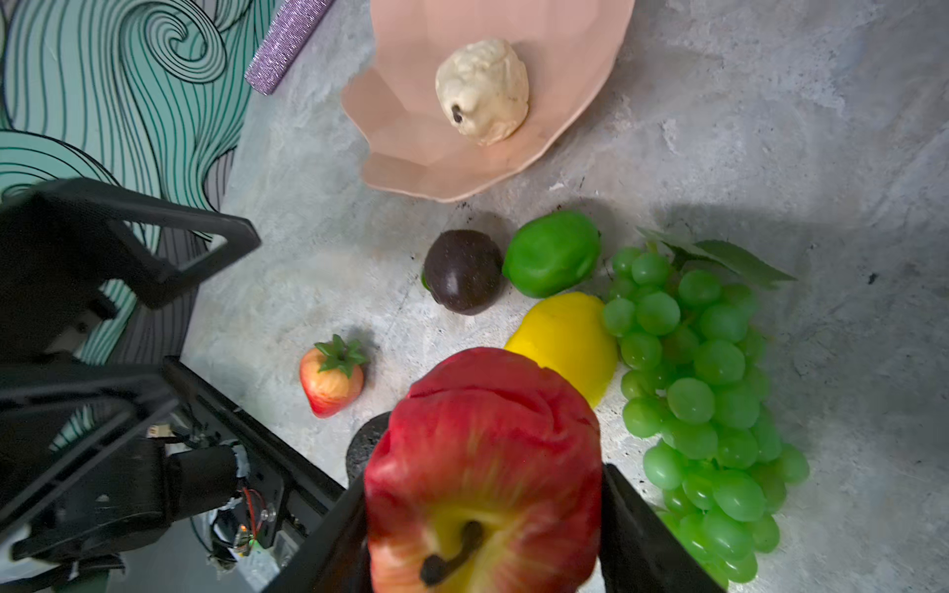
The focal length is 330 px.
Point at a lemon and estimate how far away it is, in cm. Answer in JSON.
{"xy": [561, 336], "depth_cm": 18.0}
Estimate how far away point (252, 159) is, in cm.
52.2
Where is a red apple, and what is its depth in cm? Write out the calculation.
Pixel: (486, 462)
Endpoints: (365, 470), (601, 470)
Size in pixels = 601 - 365 = 236 px
Actual size ≈ 5.4 cm
Depth = focal length × actual size / size in pixels = 330 × 5.4 / 236 = 7.6 cm
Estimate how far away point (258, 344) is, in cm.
43.3
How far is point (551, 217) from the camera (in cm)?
21.1
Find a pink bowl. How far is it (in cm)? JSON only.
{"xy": [565, 35], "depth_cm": 26.1}
